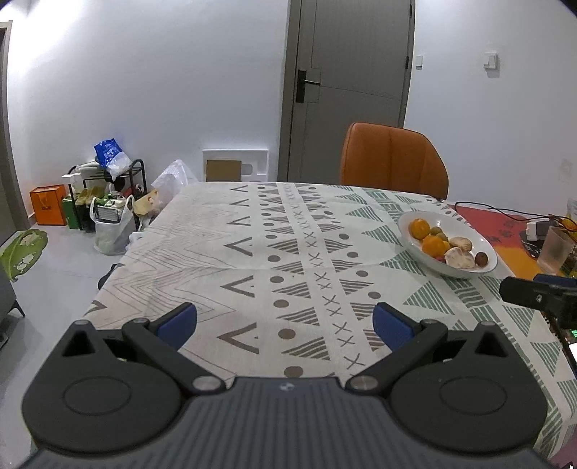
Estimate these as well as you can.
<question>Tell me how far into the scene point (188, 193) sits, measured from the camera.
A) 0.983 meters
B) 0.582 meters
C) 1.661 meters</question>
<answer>B</answer>
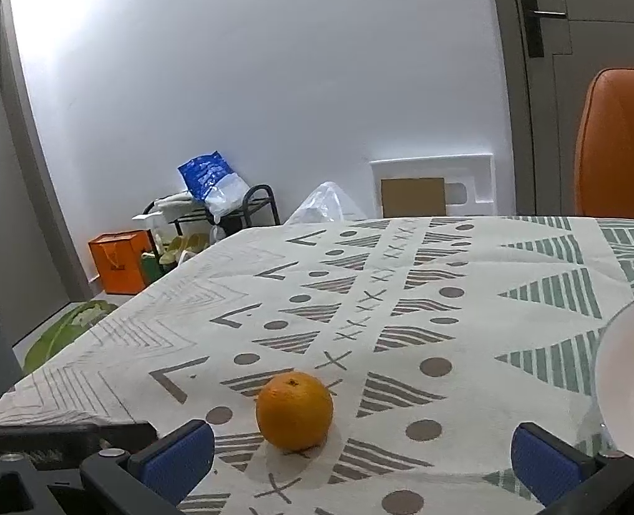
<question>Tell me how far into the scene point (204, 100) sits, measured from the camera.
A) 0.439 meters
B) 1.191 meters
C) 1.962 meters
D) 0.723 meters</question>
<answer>C</answer>
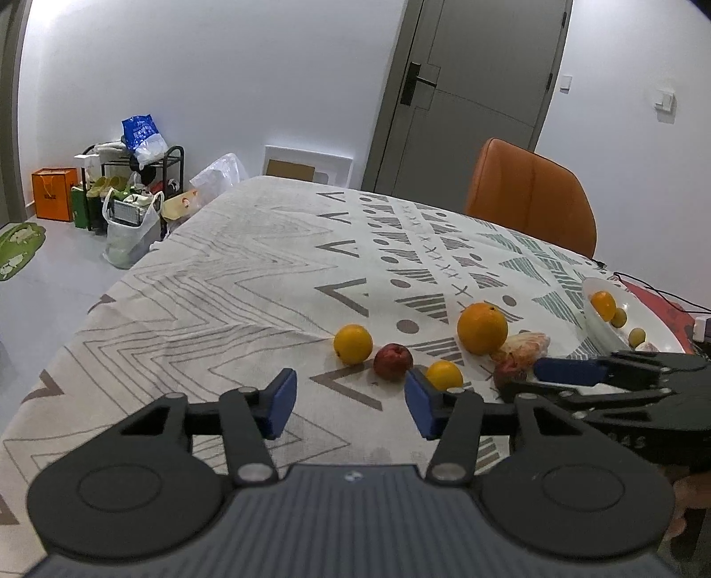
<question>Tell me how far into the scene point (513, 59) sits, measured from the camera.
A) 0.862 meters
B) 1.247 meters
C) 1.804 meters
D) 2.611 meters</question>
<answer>B</answer>
